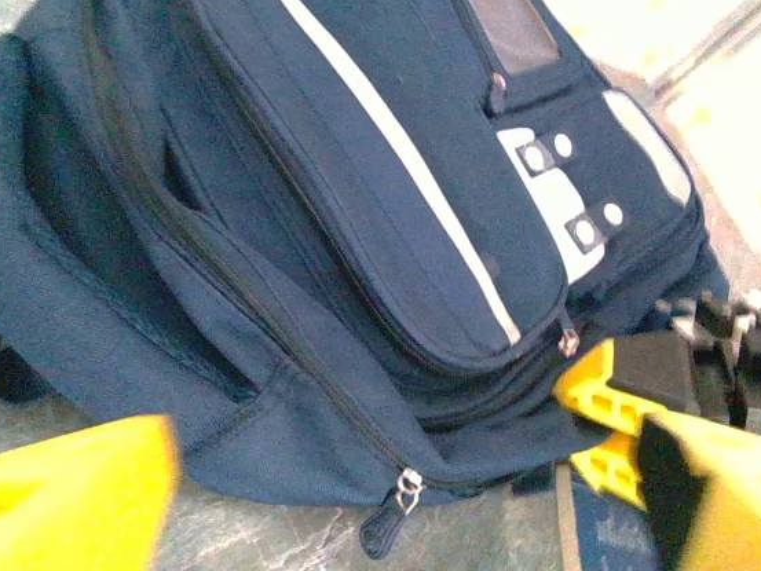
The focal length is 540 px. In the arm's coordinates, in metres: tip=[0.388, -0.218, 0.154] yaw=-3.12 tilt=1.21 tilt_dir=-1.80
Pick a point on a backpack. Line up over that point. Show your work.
Backpack: at (205, 248)
Going straight down, the gripper lands at: (190, 556)
Error right in the image ~ -0.034 m, ignoring height (the point only appears right of the landing spot because of the viewpoint)
Error up in the image ~ 0.070 m
Image right, in the arm's axes = (cos(yaw), sin(yaw)) = (cos(-3.12), sin(-3.12)) = (-1.000, -0.022)
Image up, in the arm's axes = (-sin(yaw), cos(yaw)) = (0.022, -1.000)
Move = error right * image right + error up * image up = -0.034 * (-1.000, -0.022) + 0.070 * (0.022, -1.000) = (0.036, -0.069) m
Goal = tip + move = (0.388, -0.218) + (0.036, -0.069) = (0.424, -0.287) m
Distance to move = sqrt(0.036**2 + (-0.069)**2) = 0.078 m
Lined up already (within 0.02 m)? 0.078 >= 0.02, so no
